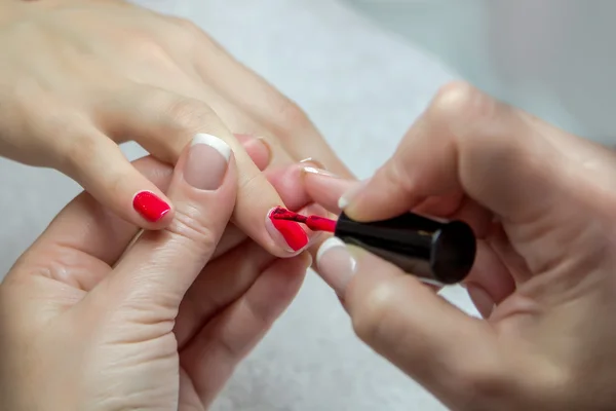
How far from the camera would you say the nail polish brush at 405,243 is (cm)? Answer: 27.5 cm.
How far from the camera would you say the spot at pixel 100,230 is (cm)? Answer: 35.5 cm.
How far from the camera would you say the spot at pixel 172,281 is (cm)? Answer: 31.5 cm.
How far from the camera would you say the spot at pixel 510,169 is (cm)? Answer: 25.9 cm.
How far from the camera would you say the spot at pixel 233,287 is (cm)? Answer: 38.1 cm.
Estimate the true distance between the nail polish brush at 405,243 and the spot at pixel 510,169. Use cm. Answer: 3.6 cm.
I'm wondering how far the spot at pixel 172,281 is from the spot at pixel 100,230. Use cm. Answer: 5.2 cm.
